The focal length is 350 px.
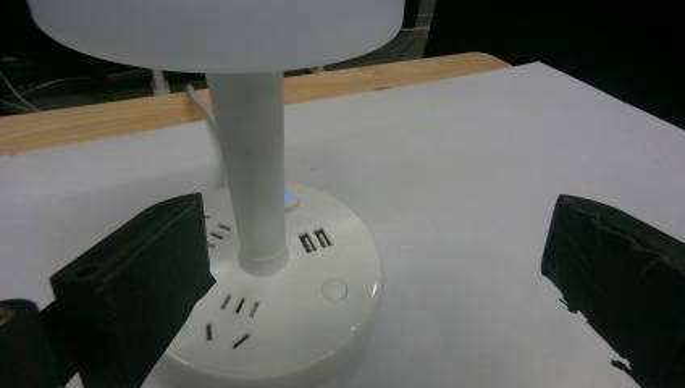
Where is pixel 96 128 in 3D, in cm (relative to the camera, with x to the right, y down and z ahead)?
(-22.1, -5.9, 31.1)

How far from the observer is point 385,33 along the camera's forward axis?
8.1 cm

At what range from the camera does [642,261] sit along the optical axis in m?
0.063

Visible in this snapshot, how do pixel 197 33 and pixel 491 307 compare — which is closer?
pixel 197 33

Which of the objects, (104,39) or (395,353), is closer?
(104,39)

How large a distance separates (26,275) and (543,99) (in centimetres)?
48.1

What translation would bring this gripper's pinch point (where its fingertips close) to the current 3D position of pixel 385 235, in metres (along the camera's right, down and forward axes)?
(0.018, 0.019, 0.117)

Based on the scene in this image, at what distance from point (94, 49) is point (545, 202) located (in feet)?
0.956

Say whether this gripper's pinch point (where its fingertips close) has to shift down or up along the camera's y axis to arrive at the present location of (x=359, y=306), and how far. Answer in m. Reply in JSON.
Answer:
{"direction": "down", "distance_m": 0.044}

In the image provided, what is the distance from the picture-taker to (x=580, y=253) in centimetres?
7.6

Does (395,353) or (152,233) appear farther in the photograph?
(395,353)

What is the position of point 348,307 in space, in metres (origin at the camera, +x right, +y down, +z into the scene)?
(0.002, 0.051, 0.158)

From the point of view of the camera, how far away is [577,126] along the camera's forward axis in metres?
0.364

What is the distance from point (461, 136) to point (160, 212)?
29.8 centimetres

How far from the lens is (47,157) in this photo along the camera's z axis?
257 millimetres

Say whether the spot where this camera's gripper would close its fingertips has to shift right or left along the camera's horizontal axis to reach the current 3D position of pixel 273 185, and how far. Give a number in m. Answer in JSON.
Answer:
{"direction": "left", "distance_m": 0.036}

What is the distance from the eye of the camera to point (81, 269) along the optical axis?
0.197ft

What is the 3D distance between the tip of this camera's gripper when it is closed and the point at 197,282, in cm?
5.5

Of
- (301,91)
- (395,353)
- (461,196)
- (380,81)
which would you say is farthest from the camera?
(380,81)

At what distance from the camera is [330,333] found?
0.489 ft

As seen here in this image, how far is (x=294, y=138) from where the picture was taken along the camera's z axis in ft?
0.987

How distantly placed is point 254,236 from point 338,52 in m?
0.097

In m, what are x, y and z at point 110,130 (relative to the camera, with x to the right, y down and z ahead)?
(-0.208, -0.058, 0.312)

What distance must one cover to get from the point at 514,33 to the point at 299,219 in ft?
2.863

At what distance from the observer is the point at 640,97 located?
2.087 feet

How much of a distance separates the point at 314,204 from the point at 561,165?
239mm

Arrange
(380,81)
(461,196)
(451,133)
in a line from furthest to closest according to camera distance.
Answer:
1. (380,81)
2. (451,133)
3. (461,196)
